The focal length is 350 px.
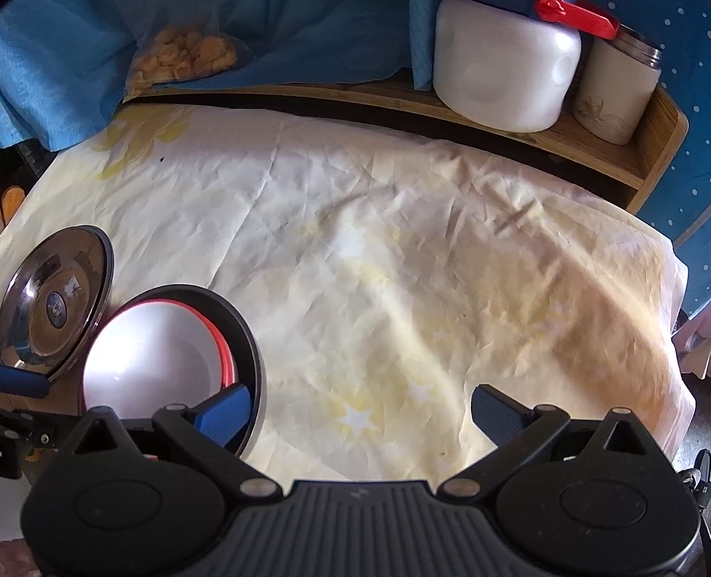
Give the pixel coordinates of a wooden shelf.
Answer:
(635, 166)

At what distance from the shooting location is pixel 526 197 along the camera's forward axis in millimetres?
255

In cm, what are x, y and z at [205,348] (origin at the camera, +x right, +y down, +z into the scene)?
(-7.8, 3.1, 16.5)

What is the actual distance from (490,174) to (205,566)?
0.30m

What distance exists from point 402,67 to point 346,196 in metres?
0.14

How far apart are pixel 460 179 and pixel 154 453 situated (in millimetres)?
276

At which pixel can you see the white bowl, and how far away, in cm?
(160, 354), 17.0 cm

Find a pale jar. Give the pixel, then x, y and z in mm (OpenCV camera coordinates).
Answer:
(613, 96), at (218, -167, 197)

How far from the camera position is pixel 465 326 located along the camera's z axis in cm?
21.7

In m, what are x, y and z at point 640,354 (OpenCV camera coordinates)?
(0.199, 0.044, 0.177)

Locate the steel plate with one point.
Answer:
(52, 306)

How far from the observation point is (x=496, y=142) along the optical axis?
26.8cm

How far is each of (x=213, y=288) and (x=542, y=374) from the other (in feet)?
0.79

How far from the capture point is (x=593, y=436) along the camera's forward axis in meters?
0.06

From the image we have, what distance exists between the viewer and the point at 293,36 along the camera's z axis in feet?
0.98

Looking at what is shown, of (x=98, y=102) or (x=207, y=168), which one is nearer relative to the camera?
(x=207, y=168)

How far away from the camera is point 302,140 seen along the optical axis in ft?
0.94

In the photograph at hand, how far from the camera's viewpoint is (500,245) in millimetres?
239

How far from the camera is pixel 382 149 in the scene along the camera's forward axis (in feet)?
0.92

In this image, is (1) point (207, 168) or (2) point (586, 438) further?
(1) point (207, 168)

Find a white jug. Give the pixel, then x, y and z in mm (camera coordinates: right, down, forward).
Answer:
[505,62], at (101, -155, 181)

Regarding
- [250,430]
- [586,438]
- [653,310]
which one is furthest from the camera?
[653,310]
